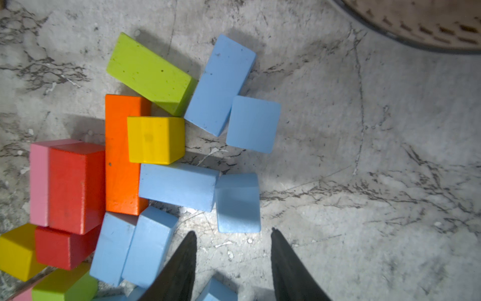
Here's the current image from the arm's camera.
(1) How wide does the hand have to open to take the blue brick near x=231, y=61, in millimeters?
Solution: 29 mm
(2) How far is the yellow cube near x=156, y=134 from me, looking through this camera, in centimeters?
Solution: 11 cm
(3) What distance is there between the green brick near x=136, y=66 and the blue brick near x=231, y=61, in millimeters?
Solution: 70 mm
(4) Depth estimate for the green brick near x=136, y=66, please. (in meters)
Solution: 0.12 m
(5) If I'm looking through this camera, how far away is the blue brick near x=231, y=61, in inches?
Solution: 5 in
